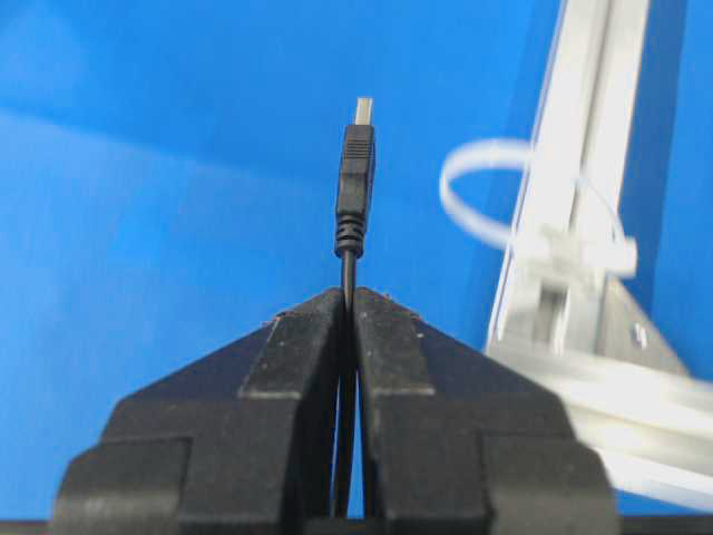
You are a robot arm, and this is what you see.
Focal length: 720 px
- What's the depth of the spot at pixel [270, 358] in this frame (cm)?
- 10.7 centimetres
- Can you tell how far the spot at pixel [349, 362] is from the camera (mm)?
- 135 millimetres
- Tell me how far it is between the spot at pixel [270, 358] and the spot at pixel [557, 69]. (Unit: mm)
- 186 millimetres
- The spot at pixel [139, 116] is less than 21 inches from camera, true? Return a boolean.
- true
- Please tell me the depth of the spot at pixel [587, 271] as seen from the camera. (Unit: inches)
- 8.5 inches
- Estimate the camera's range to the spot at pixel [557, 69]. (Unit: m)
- 0.251 metres
